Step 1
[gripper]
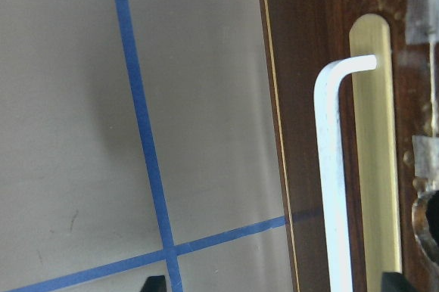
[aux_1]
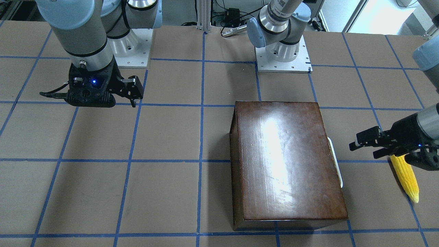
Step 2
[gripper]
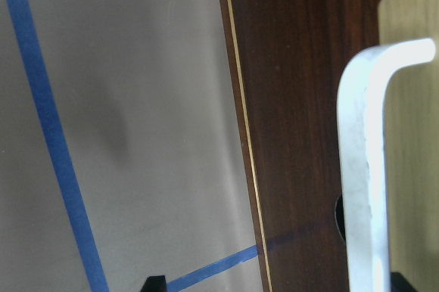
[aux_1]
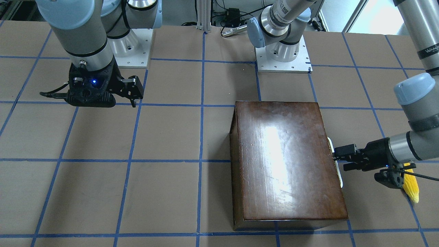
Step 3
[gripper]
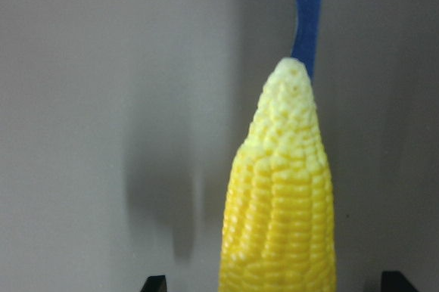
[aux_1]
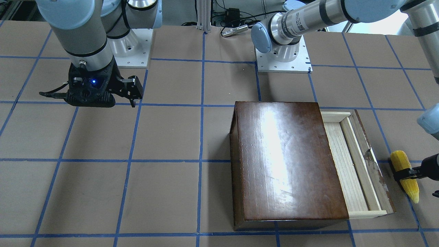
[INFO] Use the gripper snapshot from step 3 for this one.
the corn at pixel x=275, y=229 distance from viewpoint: 11.6 centimeters.
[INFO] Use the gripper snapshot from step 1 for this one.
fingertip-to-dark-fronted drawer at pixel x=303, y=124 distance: 15.6 centimeters.
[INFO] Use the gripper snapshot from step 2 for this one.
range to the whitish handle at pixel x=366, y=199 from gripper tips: 6.9 centimeters.
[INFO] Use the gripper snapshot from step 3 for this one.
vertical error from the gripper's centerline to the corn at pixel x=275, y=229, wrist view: 3.8 centimeters up.
